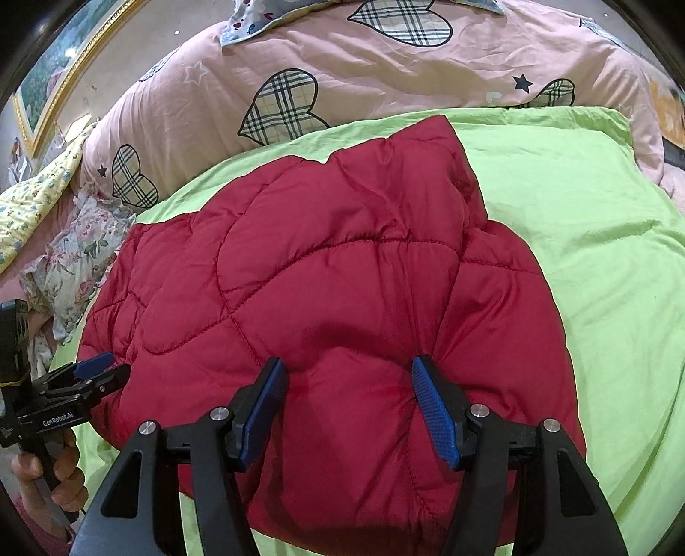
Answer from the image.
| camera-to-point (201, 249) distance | 17.3 cm |
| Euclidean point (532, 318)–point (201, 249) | 21.4 cm |
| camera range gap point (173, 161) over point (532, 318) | 34.5 cm |
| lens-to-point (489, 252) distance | 12.6 cm |
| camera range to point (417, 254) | 13.2 cm |
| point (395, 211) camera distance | 15.0 cm |
